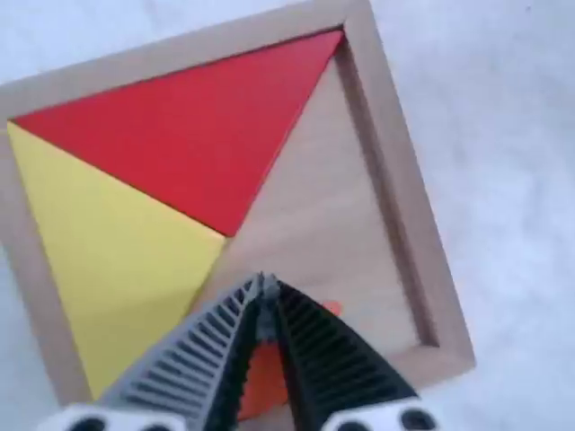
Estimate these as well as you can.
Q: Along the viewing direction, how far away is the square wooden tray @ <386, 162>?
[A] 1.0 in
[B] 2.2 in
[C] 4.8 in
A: C
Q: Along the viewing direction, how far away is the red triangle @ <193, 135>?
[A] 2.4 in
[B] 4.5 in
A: B
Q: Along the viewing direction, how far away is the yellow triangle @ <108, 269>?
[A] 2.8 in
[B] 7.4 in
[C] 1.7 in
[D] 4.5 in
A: D
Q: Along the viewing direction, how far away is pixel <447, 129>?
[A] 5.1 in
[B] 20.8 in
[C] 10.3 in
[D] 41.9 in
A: A
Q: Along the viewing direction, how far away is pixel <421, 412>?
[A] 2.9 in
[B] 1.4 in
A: A
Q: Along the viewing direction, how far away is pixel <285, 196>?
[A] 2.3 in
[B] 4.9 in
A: B
